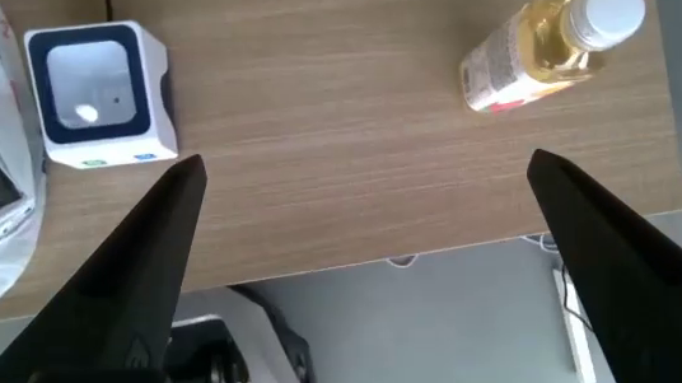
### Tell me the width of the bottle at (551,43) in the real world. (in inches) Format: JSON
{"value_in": 2.6}

